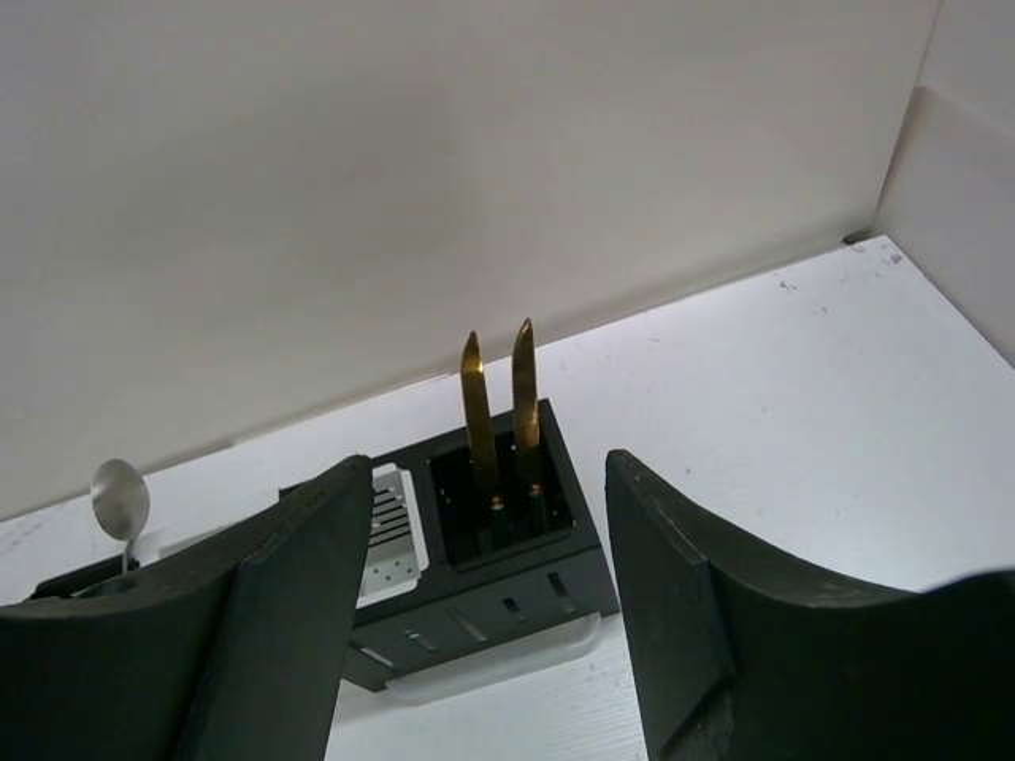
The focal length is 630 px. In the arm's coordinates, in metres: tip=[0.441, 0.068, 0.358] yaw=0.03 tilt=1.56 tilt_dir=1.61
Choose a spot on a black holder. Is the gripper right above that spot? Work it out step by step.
Black holder: pixel (501, 582)
Going straight down, the gripper lands at: (627, 734)
Offset right in the picture ≈ -0.050 m
Offset up in the picture ≈ 0.055 m
Picture right, in the arm's axes = (cos(yaw), sin(yaw)) = (cos(0.03), sin(0.03)) = (1.000, 0.030)
Picture up, in the arm's axes = (-sin(yaw), cos(yaw)) = (-0.030, 1.000)
Move = offset right × picture right + offset up × picture up = -0.050 × (1.000, 0.030) + 0.055 × (-0.030, 1.000) = (-0.052, 0.053) m
Goal = tip + move = (0.441, 0.068) + (-0.052, 0.053) = (0.389, 0.121) m
Distance to move = √((-0.052)² + 0.053²) = 0.074 m
Lined up (within 0.02 m)? 0.074 ≥ 0.02, so no
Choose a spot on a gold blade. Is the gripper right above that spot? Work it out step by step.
Gold blade: pixel (473, 381)
Going straight down, the gripper lands at: (627, 734)
Offset right in the picture ≈ -0.056 m
Offset up in the picture ≈ 0.162 m
Picture right, in the arm's axes = (cos(yaw), sin(yaw)) = (cos(0.03), sin(0.03)) = (1.000, 0.030)
Picture up, in the arm's axes = (-sin(yaw), cos(yaw)) = (-0.030, 1.000)
Move = offset right × picture right + offset up × picture up = -0.056 × (1.000, 0.030) + 0.162 × (-0.030, 1.000) = (-0.061, 0.160) m
Goal = tip + move = (0.441, 0.068) + (-0.061, 0.160) = (0.380, 0.228) m
Distance to move = √((-0.061)² + 0.160²) = 0.171 m
Lined up (within 0.02 m)? 0.171 ≥ 0.02, so no
